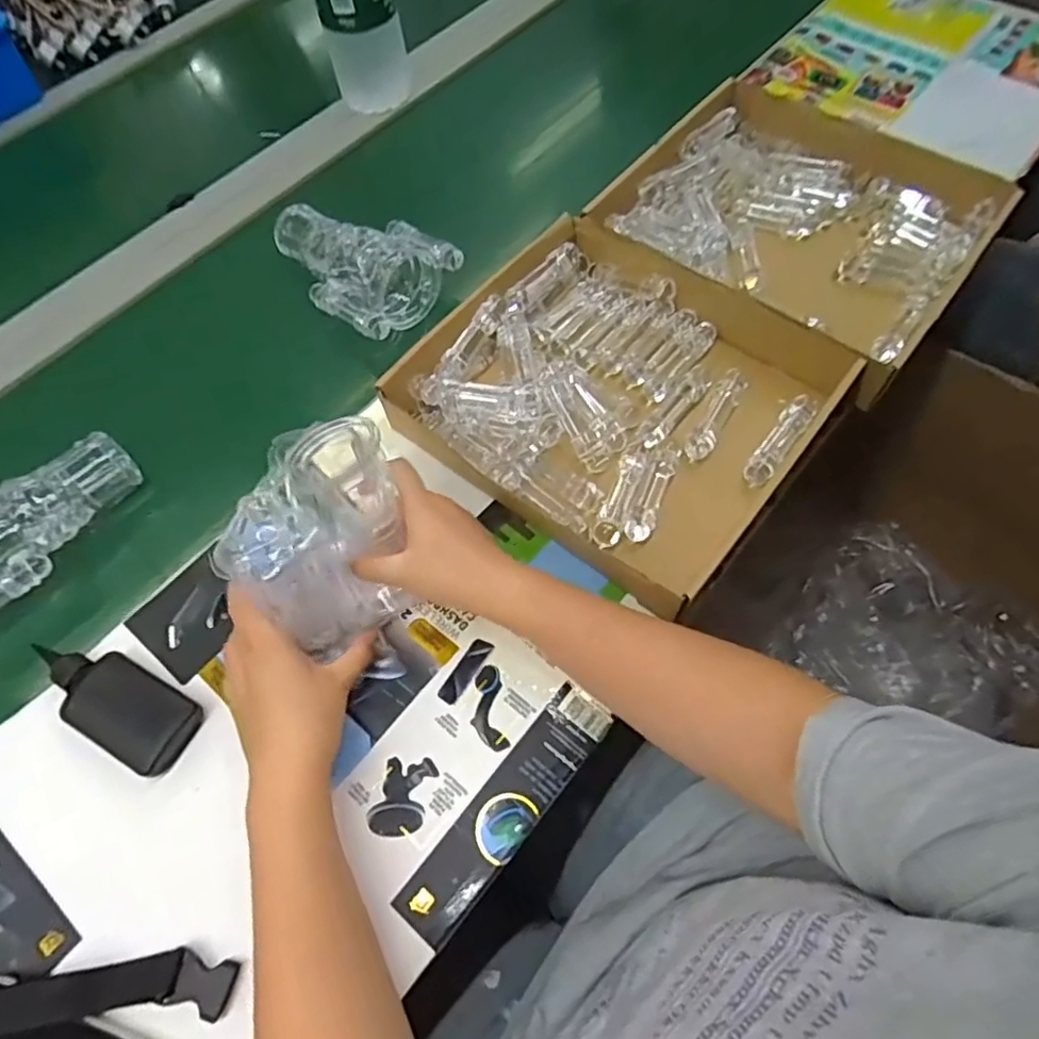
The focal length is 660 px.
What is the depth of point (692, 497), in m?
0.539
